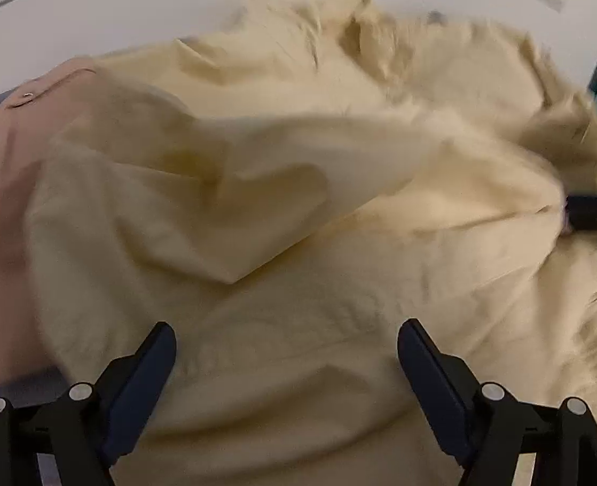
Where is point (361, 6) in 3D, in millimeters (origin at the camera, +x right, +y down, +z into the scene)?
(75, -269, 302)

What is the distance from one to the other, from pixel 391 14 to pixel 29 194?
41.3 centimetres

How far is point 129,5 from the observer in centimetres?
21.3

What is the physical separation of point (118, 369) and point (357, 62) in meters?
0.335

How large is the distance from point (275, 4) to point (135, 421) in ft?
1.143

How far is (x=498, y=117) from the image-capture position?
0.254m

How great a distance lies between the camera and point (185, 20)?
0.817 ft

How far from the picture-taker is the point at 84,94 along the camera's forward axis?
19.5 centimetres

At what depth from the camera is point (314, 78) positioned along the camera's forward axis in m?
0.261

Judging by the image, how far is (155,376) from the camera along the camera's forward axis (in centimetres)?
8.9

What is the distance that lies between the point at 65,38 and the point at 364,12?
1.052 ft

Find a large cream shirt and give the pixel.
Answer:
(311, 169)

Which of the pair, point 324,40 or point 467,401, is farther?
point 324,40

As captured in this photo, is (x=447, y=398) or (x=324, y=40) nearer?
(x=447, y=398)

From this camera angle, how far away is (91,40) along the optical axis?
0.729 ft

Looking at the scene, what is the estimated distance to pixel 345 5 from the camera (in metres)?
0.294

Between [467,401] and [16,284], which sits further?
[16,284]

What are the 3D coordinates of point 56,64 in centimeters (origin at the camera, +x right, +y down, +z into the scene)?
(-23.5, -17.1, 22.0)
